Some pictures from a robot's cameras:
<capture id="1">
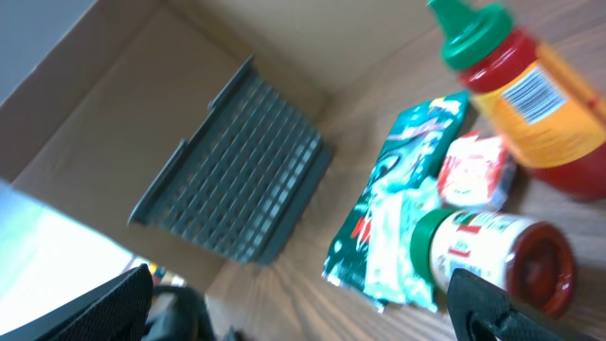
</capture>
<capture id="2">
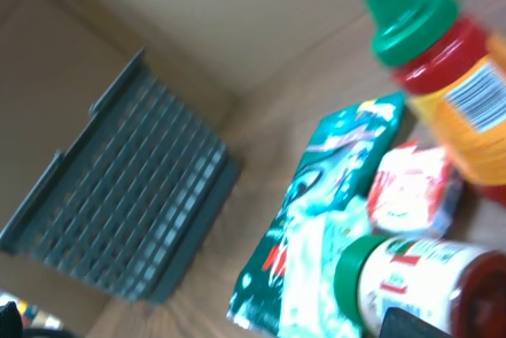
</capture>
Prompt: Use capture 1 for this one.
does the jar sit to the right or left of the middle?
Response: right

